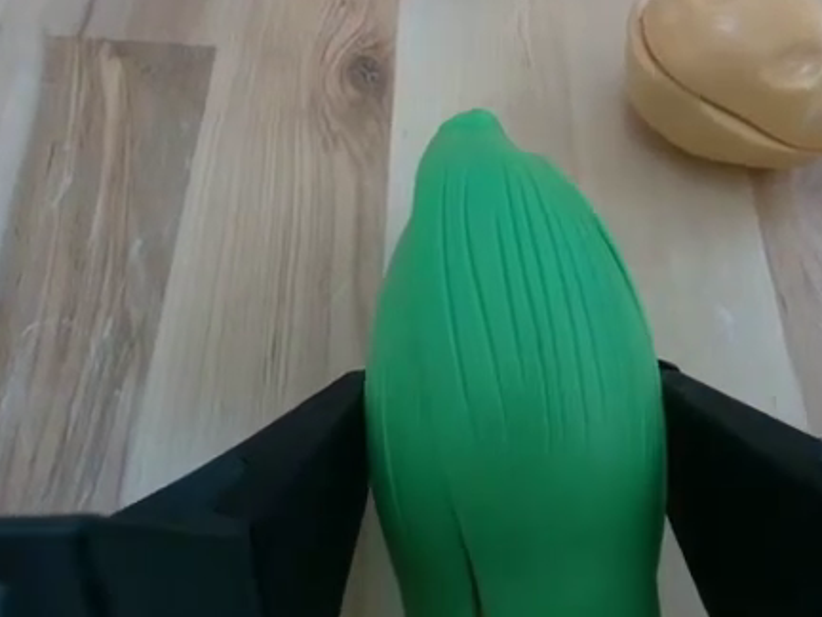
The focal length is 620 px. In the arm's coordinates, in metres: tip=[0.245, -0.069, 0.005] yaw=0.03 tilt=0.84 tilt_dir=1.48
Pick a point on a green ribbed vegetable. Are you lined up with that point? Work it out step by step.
Green ribbed vegetable: at (510, 387)
Where the gripper would land if lowered straight down: (504, 396)
Gap right in the picture ~ -0.005 m
Gap up in the picture ~ -0.008 m
Picture right, in the arm's axes = (cos(yaw), sin(yaw)) = (cos(0.03), sin(0.03)) = (1.000, 0.030)
Picture up, in the arm's axes = (-sin(yaw), cos(yaw)) = (-0.030, 1.000)
Move = gap right * picture right + gap up * picture up = -0.005 * (1.000, 0.030) + (-0.008) * (-0.030, 1.000) = (-0.005, -0.008) m
Goal = tip + move = (0.245, -0.069) + (-0.005, -0.008) = (0.240, -0.077) m
Length of the move = sqrt((-0.005)**2 + (-0.008)**2) = 0.009 m
Lined up (within 0.02 m)? 0.009 < 0.02, so yes
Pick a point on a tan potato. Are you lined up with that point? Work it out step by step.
Tan potato: at (763, 63)
Where the gripper would land if lowered straight down: (504, 396)
Gap right in the picture ~ 0.051 m
Gap up in the picture ~ 0.064 m
Picture right, in the arm's axes = (cos(yaw), sin(yaw)) = (cos(0.03), sin(0.03)) = (1.000, 0.030)
Picture up, in the arm's axes = (-sin(yaw), cos(yaw)) = (-0.030, 1.000)
Move = gap right * picture right + gap up * picture up = 0.051 * (1.000, 0.030) + 0.064 * (-0.030, 1.000) = (0.049, 0.066) m
Goal = tip + move = (0.245, -0.069) + (0.049, 0.066) = (0.294, -0.003) m
Length of the move = sqrt(0.049**2 + 0.066**2) = 0.082 m
Lined up (within 0.02 m)? 0.082 >= 0.02, so no
